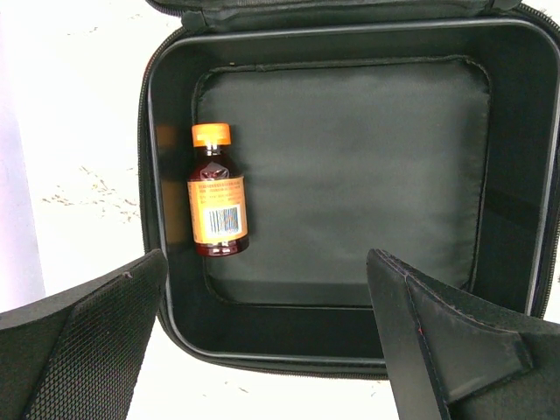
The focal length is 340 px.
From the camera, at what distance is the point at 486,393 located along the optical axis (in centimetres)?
6.8

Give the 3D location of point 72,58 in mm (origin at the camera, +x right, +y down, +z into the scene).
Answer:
(-184, -136, 296)

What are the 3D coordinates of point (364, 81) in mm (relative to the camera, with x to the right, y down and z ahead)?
(64, -104, 268)

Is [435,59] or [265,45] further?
[435,59]

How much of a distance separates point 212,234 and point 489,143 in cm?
22.7

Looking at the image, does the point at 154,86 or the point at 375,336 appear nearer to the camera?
the point at 154,86

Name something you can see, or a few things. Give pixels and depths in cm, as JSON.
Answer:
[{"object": "amber bottle", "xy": [217, 201], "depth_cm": 25.8}]

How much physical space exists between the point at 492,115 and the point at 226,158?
0.678 ft

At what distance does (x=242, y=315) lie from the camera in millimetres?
301

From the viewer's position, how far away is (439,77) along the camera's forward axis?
26.2 cm

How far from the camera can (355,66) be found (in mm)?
266

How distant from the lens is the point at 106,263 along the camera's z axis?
0.337 m

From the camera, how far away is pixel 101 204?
323 millimetres

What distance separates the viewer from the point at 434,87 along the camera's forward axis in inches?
10.40

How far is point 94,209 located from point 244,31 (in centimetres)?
22.4

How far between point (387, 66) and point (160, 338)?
328 mm

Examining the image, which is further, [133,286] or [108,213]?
[108,213]

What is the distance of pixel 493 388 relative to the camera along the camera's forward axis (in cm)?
6.5
